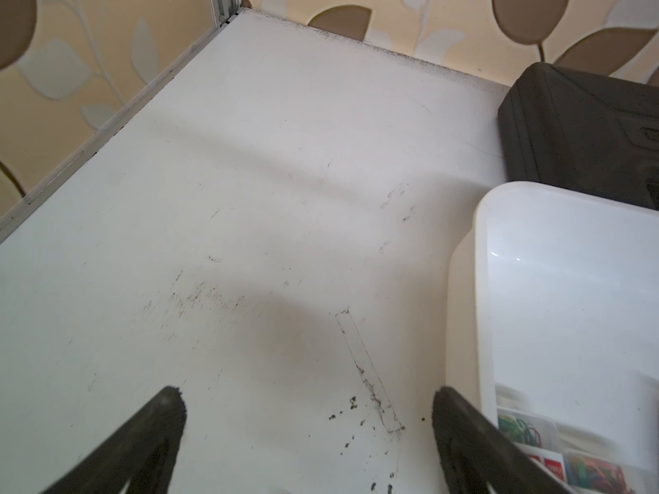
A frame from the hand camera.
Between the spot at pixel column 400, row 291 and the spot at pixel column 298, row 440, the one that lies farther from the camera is the spot at pixel column 400, row 291.
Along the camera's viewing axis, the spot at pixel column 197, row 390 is 18 cm out.
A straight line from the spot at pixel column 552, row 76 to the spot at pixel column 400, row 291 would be 27 cm long.
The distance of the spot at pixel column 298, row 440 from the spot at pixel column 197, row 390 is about 8 cm.
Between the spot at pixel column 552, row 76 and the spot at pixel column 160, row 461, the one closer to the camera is the spot at pixel column 160, row 461.
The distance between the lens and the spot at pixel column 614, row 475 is 18 cm.
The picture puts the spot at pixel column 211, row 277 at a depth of 22 cm.
